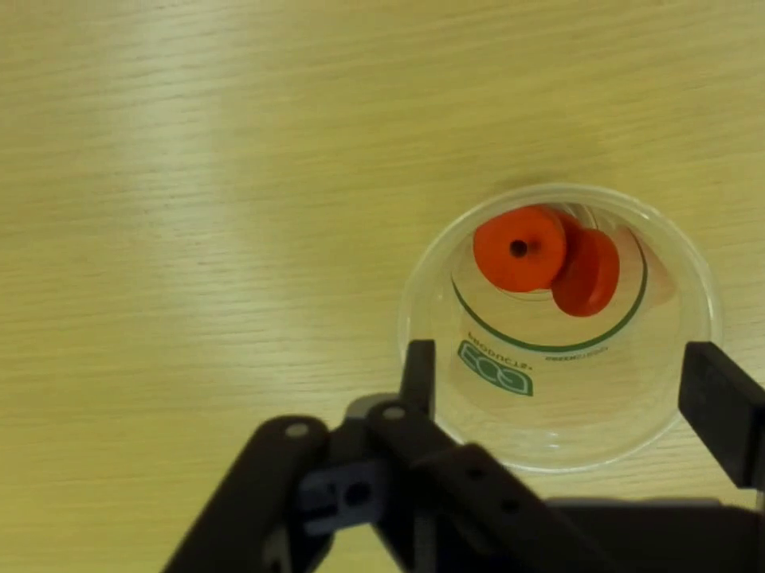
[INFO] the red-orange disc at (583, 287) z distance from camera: 24.1 centimetres
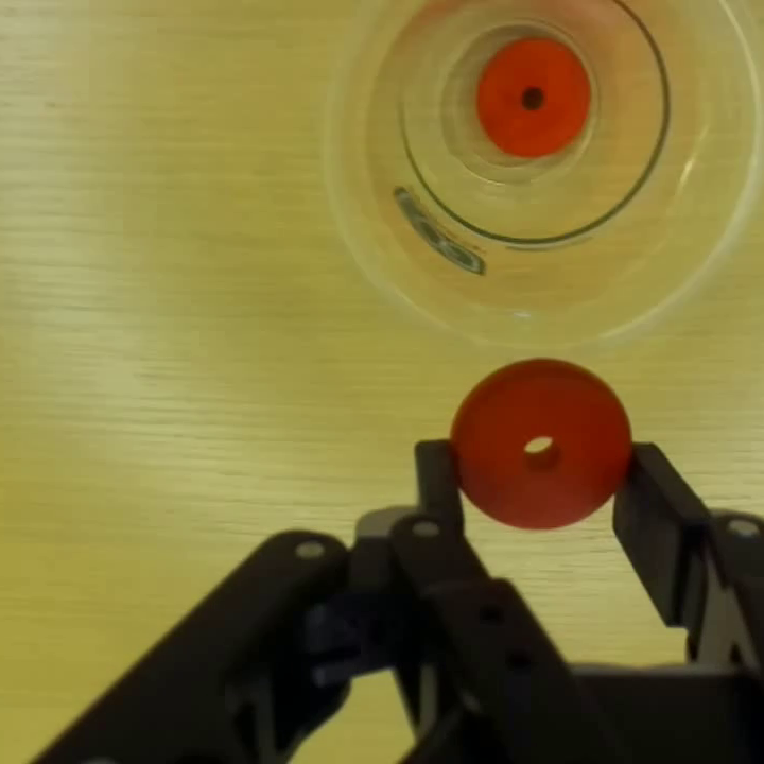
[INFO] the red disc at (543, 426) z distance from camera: 15.7 centimetres
